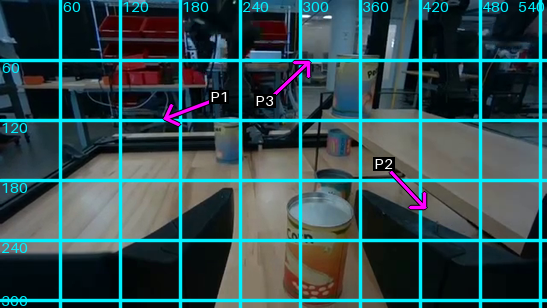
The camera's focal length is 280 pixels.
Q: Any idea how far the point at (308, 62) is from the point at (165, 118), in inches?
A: 84.9 inches.
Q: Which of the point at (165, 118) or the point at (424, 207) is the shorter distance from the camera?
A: The point at (424, 207).
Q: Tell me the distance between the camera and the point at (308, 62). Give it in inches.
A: 159.9 inches.
